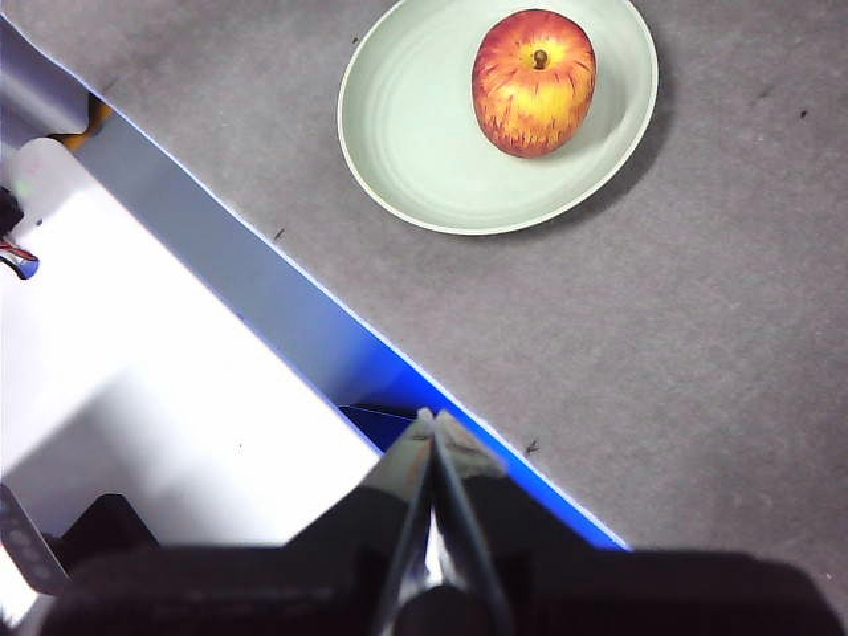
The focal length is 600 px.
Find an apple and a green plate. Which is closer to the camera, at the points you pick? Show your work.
Apple: pixel (534, 65), depth: about 32.8 cm
Green plate: pixel (416, 149), depth: about 40.4 cm
Comparison: 32.8 < 40.4
Closer: apple
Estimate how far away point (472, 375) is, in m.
0.349
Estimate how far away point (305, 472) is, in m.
0.351
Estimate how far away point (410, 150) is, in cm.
40.5
